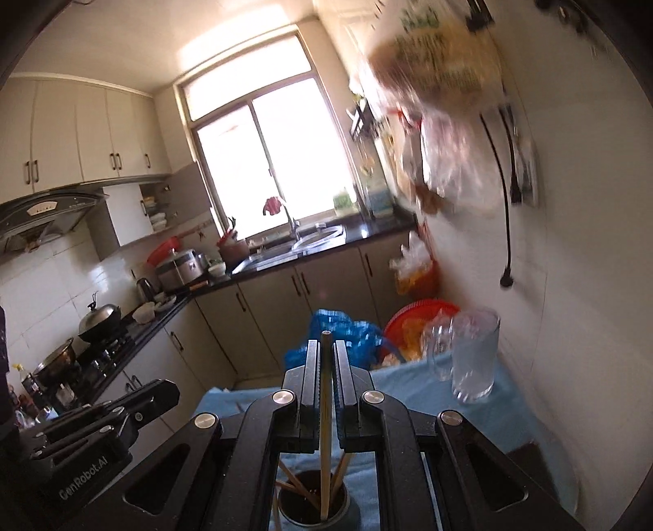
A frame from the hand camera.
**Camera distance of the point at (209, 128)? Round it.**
66 inches

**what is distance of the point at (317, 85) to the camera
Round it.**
59 inches

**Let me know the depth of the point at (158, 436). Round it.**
34 inches

